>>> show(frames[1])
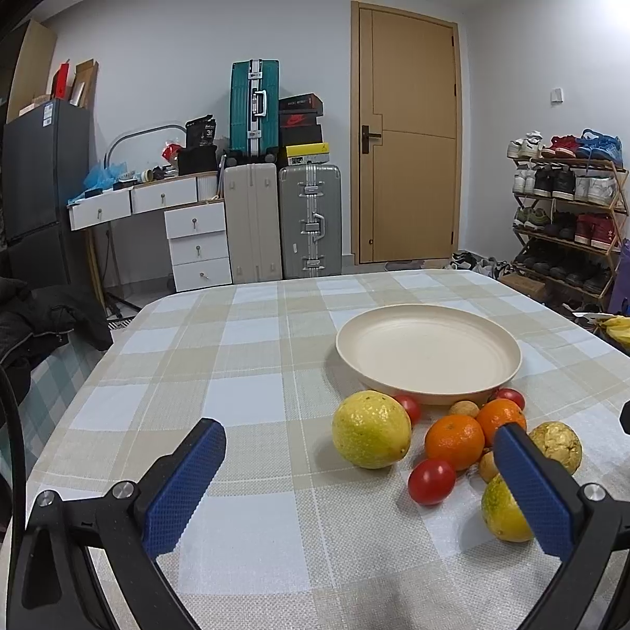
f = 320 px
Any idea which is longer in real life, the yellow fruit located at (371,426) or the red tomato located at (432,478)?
yellow fruit
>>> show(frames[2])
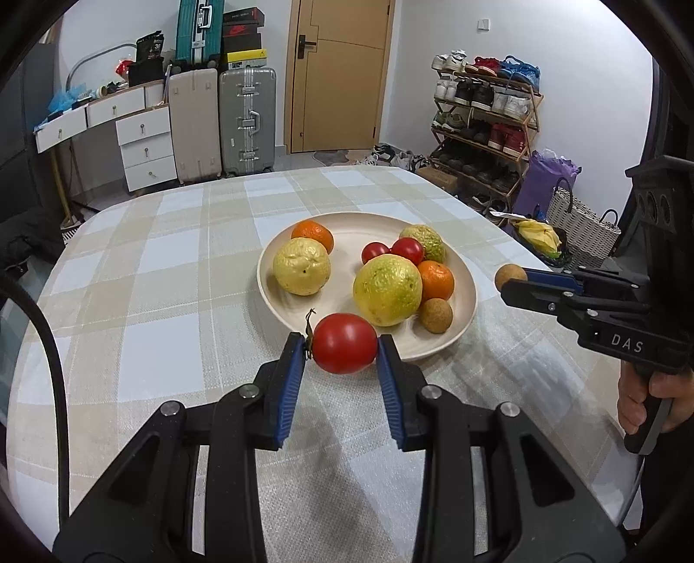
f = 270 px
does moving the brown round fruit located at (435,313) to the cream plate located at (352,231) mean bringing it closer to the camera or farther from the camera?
farther
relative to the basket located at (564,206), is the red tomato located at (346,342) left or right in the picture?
left
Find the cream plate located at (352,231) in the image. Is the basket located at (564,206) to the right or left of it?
right
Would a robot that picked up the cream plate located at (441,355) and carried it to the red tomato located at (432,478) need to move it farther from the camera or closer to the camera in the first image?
closer
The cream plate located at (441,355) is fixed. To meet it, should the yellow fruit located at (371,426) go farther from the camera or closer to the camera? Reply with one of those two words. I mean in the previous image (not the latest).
farther
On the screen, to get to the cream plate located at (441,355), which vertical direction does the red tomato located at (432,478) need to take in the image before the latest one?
up
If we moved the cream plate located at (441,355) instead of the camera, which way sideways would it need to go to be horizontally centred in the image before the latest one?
left
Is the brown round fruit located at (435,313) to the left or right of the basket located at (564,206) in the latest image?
left
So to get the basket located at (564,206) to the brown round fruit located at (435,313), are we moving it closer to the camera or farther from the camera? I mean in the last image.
closer
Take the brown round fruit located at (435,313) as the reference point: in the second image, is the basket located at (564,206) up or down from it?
up
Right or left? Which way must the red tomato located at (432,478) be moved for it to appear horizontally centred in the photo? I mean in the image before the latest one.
left
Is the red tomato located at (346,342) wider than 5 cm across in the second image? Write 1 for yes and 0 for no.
0
